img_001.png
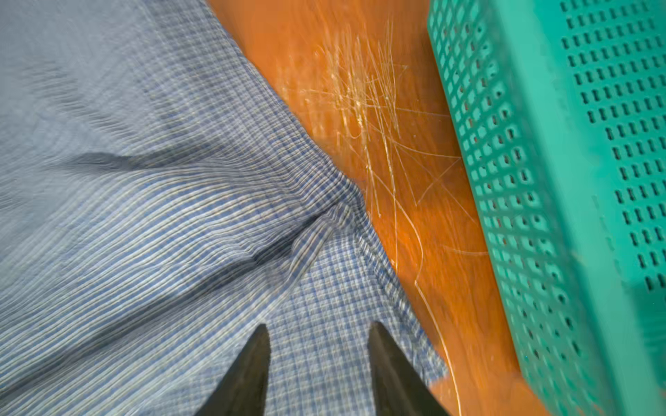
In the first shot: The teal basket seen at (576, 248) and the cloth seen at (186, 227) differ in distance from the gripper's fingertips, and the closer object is the teal basket.
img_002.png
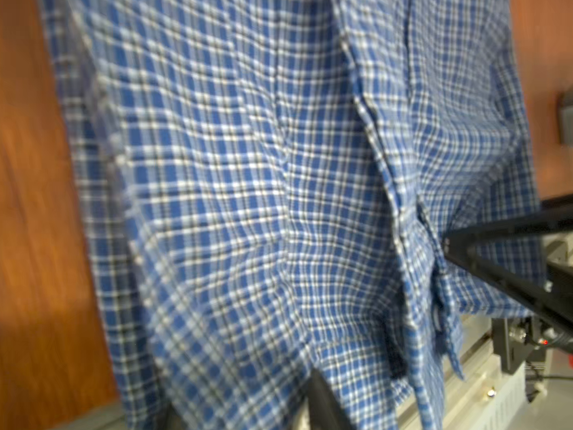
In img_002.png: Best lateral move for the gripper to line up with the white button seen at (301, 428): right.
